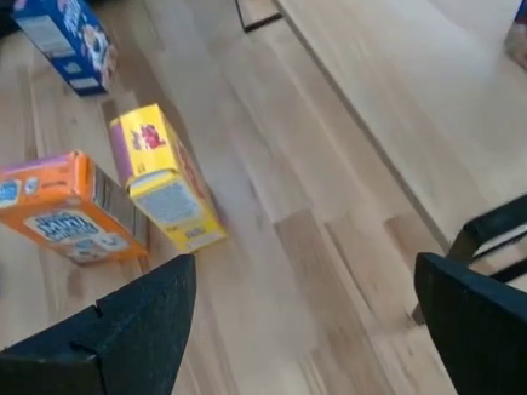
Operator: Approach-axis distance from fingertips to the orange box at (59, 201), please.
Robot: 17.1 centimeters.
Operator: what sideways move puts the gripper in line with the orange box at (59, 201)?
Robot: Left: 16.7 centimeters.
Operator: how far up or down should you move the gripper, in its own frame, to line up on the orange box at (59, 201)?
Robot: Down: 4.5 centimeters.
